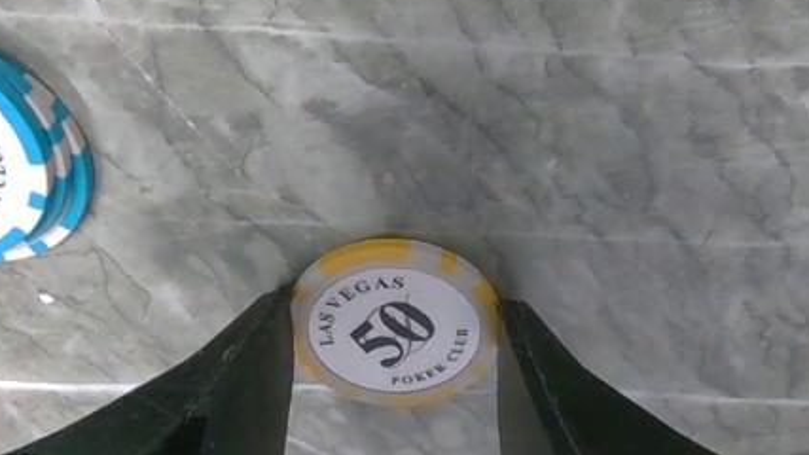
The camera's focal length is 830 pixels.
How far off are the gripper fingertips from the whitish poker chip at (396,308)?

0.003 meters.

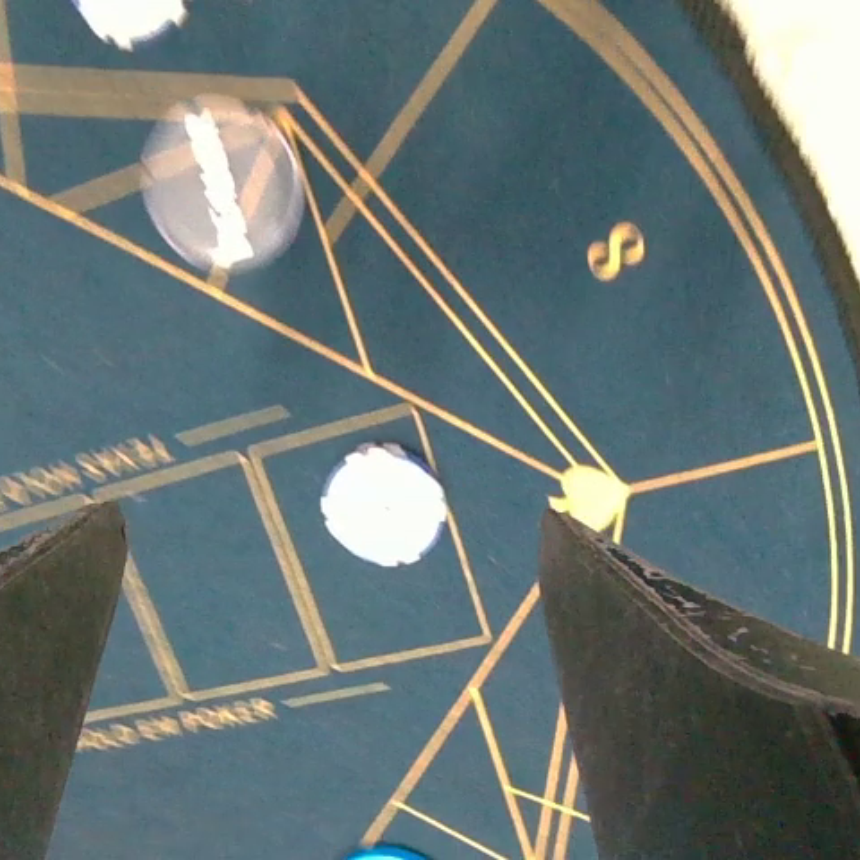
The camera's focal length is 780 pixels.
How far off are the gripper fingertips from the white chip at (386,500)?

0.117 meters.

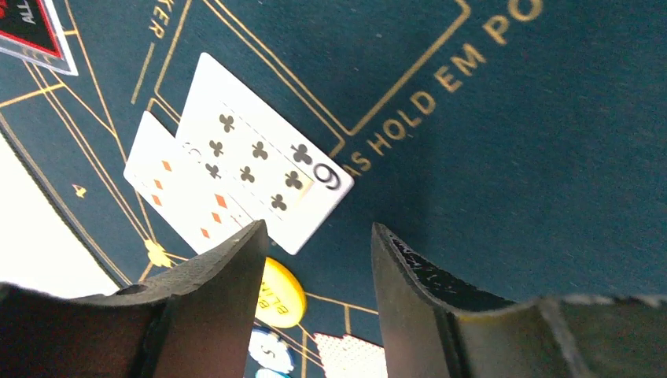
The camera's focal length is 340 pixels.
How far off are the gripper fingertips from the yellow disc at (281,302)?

0.070 meters.

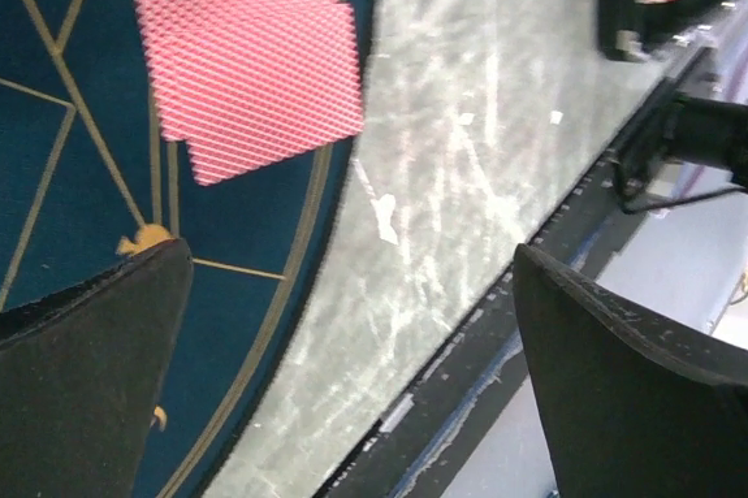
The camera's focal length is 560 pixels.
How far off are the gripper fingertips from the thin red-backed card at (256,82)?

0.120 meters.

